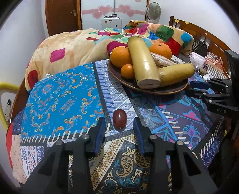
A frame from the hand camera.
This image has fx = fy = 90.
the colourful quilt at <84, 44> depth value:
39.6 centimetres
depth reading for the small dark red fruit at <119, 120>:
11.4 centimetres
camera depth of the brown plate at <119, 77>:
16.7 centimetres
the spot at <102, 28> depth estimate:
126.9 centimetres
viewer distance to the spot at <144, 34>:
67.3 centimetres
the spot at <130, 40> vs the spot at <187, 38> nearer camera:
The spot at <130, 40>
